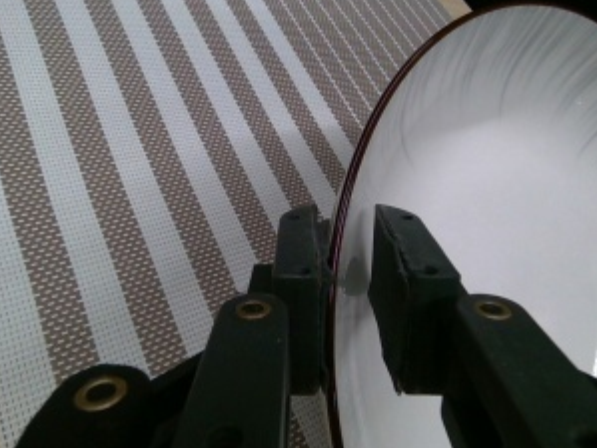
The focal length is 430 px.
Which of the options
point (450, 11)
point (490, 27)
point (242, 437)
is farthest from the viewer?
point (450, 11)

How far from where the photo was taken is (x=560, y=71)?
15.0cm

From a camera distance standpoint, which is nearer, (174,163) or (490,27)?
(490,27)

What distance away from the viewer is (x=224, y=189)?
166 millimetres

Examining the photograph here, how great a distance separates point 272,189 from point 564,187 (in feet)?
0.38

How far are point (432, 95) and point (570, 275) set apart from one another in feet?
0.32

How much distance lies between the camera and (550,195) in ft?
0.55

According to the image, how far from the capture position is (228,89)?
19.3cm

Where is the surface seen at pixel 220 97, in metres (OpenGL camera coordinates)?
(-0.034, 0.055, -0.189)

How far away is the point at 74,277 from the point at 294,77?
13.6 cm

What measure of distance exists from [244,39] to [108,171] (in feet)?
0.34

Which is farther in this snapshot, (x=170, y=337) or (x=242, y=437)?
(x=170, y=337)

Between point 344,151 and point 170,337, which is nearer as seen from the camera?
point 170,337

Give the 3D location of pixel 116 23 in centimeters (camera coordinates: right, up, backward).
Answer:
(-7.9, 8.7, -18.9)

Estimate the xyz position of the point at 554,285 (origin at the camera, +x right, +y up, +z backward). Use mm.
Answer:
(100, -24, -167)

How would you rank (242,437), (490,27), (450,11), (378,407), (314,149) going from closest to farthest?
(242,437) → (378,407) → (490,27) → (314,149) → (450,11)

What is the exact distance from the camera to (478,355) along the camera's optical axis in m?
0.06

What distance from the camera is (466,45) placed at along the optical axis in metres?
0.12

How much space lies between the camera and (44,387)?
0.380 ft

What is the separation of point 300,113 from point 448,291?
0.473 ft

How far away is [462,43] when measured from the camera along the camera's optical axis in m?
0.12

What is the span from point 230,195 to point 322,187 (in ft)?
0.13

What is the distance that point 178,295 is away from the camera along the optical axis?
0.14m
